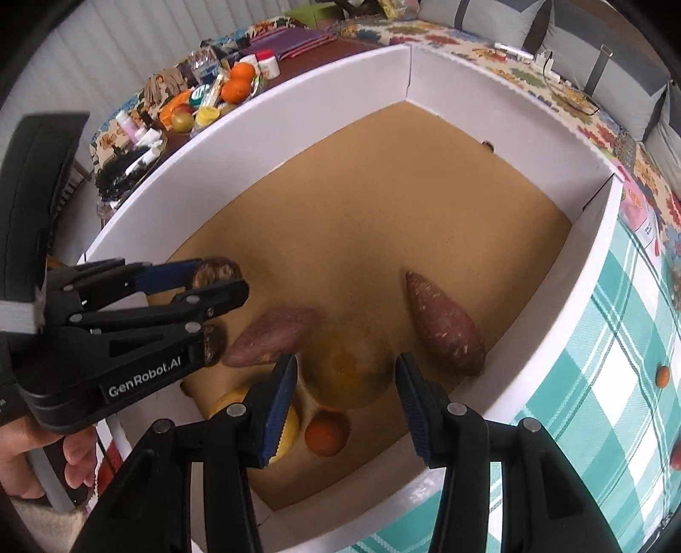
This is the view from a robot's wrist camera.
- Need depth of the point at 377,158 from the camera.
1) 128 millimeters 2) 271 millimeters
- 2)
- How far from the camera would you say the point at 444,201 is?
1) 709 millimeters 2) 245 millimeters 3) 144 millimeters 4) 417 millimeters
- 2)
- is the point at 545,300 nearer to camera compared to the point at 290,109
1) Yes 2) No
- 1)
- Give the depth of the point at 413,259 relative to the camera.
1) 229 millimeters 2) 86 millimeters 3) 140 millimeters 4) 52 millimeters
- 1)
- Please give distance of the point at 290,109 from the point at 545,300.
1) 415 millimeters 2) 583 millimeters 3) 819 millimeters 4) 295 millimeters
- 4)
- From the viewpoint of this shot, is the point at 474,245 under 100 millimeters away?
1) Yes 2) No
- 2)
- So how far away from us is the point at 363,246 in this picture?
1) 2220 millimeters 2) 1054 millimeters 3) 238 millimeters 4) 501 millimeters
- 3)
